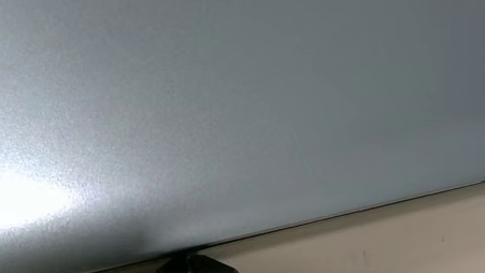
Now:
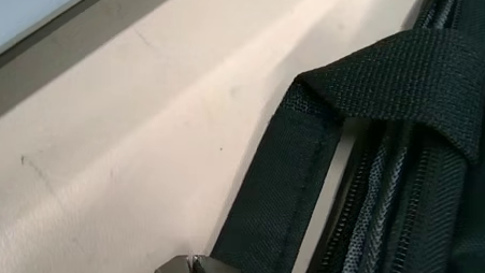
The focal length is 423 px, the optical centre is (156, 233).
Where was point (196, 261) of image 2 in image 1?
on the gripper
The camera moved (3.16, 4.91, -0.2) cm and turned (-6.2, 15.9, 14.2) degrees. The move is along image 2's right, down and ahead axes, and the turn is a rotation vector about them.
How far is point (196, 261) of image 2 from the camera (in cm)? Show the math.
Same point in image 1: it moves with the camera, so can't triangulate
Depth ≈ 9.4 cm
